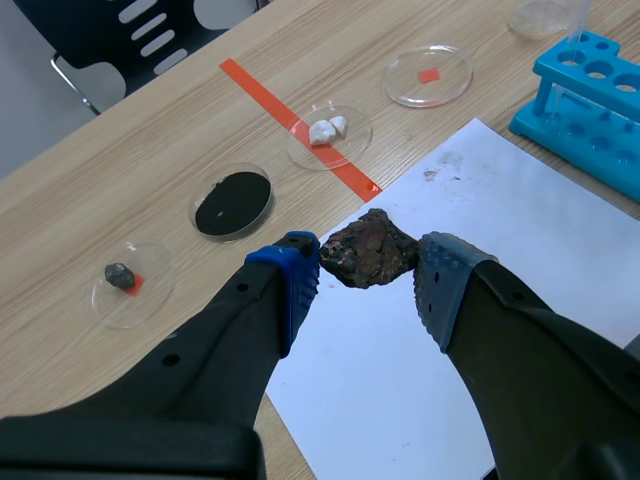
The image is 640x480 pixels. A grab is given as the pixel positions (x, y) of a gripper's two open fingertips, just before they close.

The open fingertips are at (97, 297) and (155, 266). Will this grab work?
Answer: Yes

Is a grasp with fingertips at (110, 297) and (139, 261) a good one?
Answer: Yes

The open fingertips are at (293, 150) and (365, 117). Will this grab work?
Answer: Yes

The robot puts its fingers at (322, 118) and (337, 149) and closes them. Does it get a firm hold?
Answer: Yes

